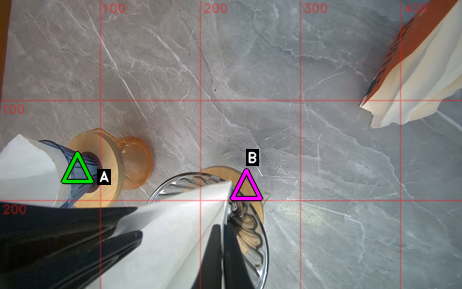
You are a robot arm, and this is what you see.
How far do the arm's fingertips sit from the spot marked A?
223 mm.
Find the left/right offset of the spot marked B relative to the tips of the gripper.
24 mm right.
